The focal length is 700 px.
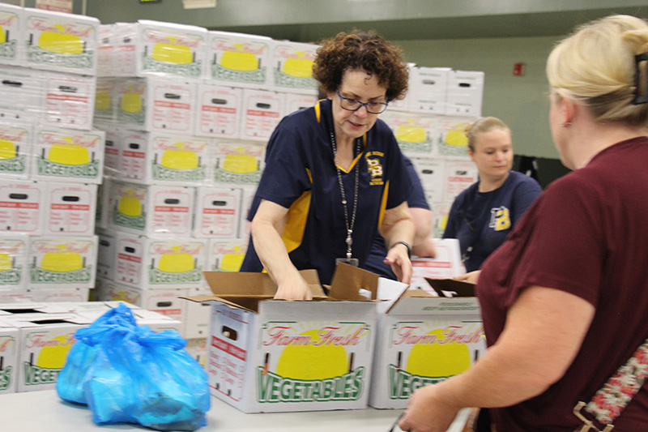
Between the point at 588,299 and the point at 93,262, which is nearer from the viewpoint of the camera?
the point at 588,299

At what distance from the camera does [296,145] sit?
6.91 feet

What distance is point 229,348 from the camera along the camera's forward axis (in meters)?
1.77

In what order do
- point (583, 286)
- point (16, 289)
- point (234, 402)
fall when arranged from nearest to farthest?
point (583, 286) < point (234, 402) < point (16, 289)

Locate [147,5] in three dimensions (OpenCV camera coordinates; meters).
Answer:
(-2.70, -3.21, 10.62)

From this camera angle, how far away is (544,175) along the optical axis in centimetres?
686

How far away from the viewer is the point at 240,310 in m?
1.72

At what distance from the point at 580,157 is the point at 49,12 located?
4145 millimetres

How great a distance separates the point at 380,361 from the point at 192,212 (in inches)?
123

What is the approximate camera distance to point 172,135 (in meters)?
4.65

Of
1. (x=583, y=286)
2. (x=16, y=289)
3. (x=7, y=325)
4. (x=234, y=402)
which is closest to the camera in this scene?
(x=583, y=286)

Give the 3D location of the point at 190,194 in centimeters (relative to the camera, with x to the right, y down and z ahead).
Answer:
(-90, -15, 472)

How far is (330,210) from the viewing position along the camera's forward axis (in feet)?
7.20

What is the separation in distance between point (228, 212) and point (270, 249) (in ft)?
9.79

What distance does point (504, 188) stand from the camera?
11.1ft

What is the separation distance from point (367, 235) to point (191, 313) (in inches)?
107

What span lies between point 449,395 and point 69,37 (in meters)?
4.06

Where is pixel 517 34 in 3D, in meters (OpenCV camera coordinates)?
(2.30, -2.15, 8.24)

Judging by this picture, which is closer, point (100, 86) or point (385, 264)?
point (385, 264)

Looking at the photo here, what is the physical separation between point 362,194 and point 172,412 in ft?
3.25

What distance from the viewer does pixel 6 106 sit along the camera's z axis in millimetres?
4379

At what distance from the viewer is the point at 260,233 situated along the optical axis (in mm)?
1961

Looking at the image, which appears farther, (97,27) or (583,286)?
(97,27)
